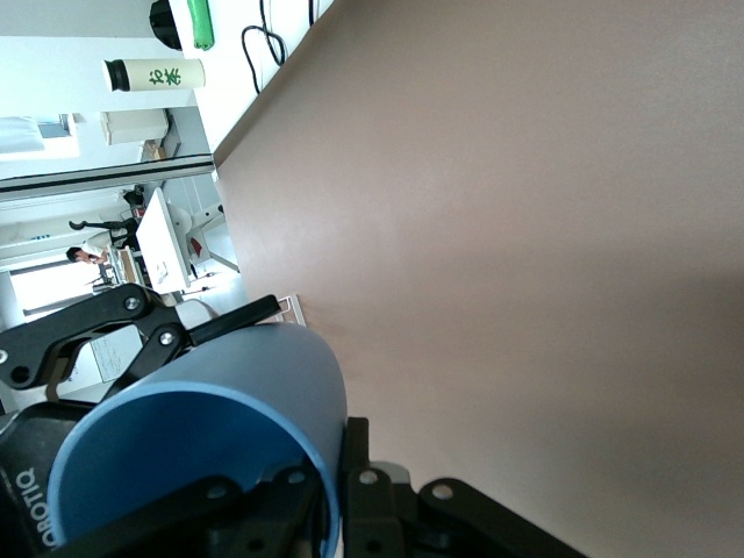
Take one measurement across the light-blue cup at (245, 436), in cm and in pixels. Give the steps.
Real size ≈ 7.2 cm
Edge pixels: (75, 428), (341, 442)
Size in pixels = √((341 - 75)² + (442 - 428)²) = 266 px
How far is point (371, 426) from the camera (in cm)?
81.9
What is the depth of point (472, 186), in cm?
46.3
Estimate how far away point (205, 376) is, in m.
0.115
